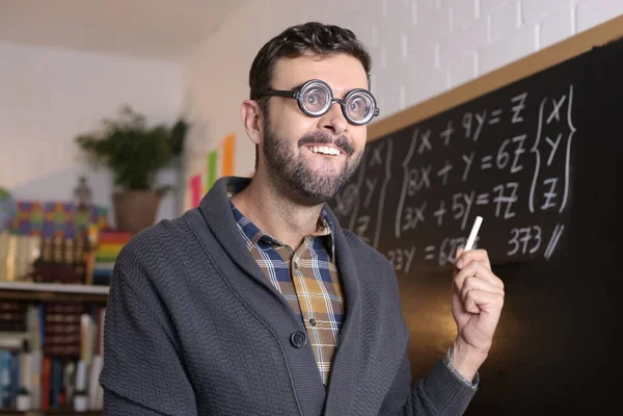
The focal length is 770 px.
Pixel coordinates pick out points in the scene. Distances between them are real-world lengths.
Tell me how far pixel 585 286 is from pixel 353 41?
0.75 m

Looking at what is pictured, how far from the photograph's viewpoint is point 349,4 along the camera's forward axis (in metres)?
2.93

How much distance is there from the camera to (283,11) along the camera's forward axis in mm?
3504

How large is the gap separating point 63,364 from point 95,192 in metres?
1.18

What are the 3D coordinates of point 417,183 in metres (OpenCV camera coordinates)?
(0.32, -0.07, 2.35)

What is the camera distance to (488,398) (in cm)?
192

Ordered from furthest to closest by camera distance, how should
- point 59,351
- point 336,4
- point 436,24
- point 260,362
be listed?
1. point 59,351
2. point 336,4
3. point 436,24
4. point 260,362

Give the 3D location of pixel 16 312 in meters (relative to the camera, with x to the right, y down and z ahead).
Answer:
(-1.48, 0.52, 3.86)

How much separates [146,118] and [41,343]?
1.57 m

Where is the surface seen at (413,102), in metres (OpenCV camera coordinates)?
(0.33, -0.34, 2.47)

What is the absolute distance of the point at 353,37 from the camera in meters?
1.36

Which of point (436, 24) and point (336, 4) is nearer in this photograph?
point (436, 24)

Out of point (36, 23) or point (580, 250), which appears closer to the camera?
point (580, 250)

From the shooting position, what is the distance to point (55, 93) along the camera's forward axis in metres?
4.61

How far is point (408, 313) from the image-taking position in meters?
2.35

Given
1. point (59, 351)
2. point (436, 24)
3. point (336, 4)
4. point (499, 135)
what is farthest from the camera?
point (59, 351)

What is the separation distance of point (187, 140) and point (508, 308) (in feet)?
10.3

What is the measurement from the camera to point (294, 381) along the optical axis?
3.84 ft

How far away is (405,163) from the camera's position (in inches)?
96.1

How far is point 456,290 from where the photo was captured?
4.36 feet

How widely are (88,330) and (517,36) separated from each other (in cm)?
284

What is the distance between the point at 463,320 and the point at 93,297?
3111 mm

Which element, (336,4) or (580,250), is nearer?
(580,250)
